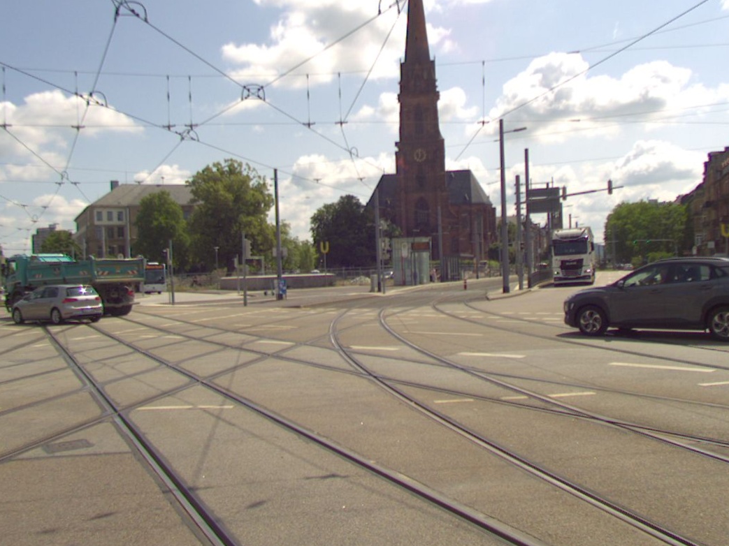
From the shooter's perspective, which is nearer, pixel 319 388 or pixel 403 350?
pixel 319 388

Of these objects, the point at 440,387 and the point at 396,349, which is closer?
the point at 440,387

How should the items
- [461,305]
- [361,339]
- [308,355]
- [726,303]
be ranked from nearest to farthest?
[726,303]
[308,355]
[361,339]
[461,305]

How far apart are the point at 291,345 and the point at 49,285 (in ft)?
57.8

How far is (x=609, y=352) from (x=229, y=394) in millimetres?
7336

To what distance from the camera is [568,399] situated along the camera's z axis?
27.4ft

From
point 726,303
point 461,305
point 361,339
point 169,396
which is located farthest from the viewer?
point 461,305

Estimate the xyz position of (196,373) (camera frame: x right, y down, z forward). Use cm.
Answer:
(-288, 169, 1188)

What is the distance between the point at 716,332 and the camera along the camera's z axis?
13.0 metres

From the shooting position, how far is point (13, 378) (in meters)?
12.2

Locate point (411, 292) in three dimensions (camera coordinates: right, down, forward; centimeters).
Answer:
(415, 171, 6247)

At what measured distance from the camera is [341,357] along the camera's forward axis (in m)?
13.9

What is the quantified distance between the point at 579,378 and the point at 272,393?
437cm

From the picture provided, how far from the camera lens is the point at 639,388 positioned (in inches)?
352

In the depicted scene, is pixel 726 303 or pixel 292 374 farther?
pixel 726 303

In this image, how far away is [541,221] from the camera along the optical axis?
4379cm

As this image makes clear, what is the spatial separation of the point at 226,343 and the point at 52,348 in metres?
5.12

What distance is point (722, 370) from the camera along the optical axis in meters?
10.3

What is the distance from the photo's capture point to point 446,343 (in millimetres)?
16171

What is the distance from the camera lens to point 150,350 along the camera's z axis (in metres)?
17.4

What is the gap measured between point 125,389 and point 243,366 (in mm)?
2933

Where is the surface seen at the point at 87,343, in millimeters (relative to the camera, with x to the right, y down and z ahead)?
(-8362, 2047, 20748)

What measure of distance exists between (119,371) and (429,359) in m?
5.81
